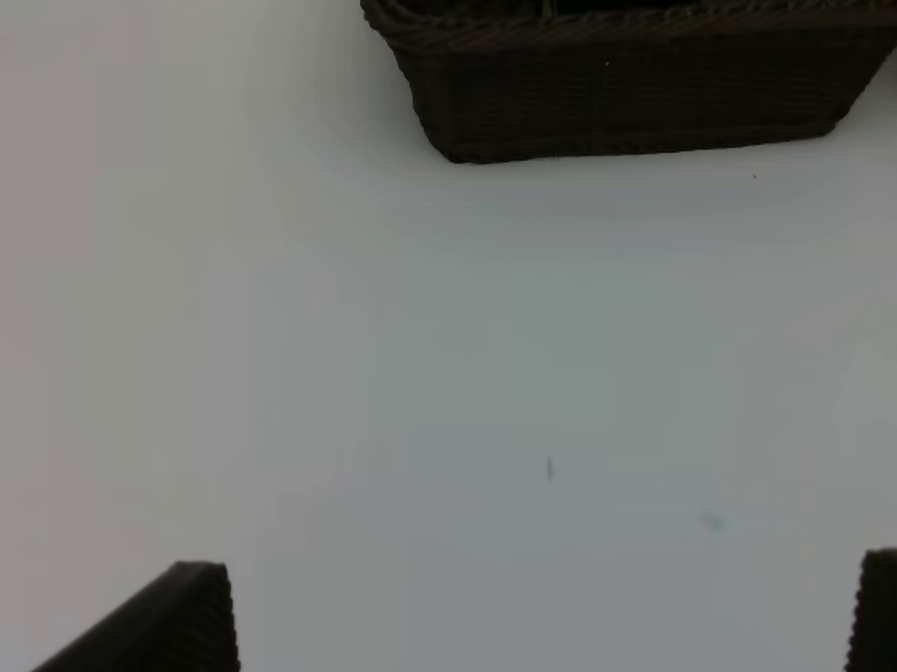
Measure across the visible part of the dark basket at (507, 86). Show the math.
Actual span ≈ 24.8 cm
Opposite edges: (399, 62), (881, 62)
Span in the image = 881 - 399 = 482 px
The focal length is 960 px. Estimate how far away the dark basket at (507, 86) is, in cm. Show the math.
Distance = focal length · actual span / span in the image = 960 · 24.8 / 482 = 49.4 cm
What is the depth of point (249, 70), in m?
0.573
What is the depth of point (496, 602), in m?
0.394
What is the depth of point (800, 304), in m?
0.496
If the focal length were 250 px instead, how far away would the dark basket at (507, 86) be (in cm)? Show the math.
Distance = focal length · actual span / span in the image = 250 · 24.8 / 482 = 12.9 cm
